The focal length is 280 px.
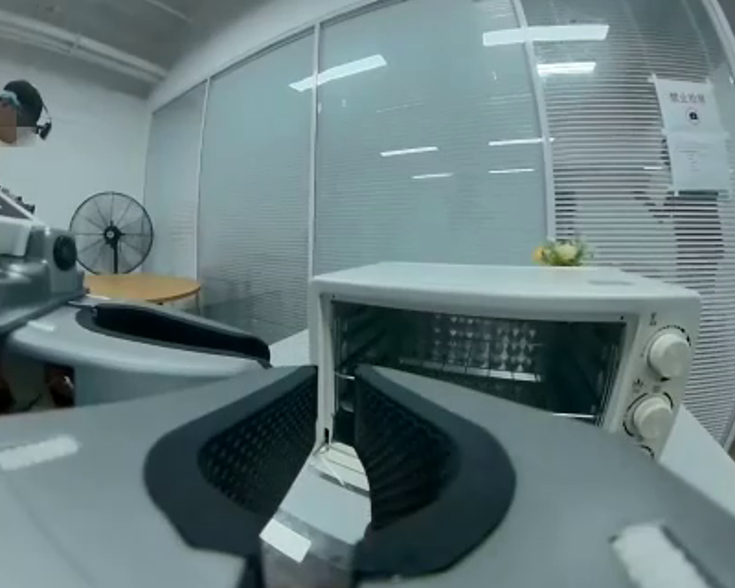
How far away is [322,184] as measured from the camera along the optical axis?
130.7cm

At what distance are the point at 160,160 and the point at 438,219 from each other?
2.578 meters

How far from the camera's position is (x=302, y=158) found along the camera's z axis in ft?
4.369

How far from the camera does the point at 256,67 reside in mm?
1357

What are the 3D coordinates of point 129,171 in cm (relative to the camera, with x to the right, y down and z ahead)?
(-242.9, -113.9, 203.8)

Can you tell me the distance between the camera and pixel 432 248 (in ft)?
3.776

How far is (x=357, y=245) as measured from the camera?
129.4 centimetres

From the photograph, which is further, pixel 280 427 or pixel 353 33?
pixel 353 33

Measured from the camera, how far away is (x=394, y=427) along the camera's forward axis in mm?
93

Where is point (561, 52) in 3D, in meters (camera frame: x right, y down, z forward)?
(0.832, -0.911, 0.743)

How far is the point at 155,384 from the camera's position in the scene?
81 mm

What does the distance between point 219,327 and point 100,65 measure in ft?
11.211

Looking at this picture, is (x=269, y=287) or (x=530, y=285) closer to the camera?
(x=530, y=285)

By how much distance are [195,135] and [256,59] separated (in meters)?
0.800

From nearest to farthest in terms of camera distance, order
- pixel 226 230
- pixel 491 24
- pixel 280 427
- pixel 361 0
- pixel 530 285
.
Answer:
1. pixel 280 427
2. pixel 530 285
3. pixel 491 24
4. pixel 361 0
5. pixel 226 230

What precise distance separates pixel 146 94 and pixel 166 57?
0.481 metres

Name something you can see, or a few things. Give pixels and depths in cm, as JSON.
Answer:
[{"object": "oven", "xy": [498, 344], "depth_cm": 49.5}]

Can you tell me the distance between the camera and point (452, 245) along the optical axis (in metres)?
1.113
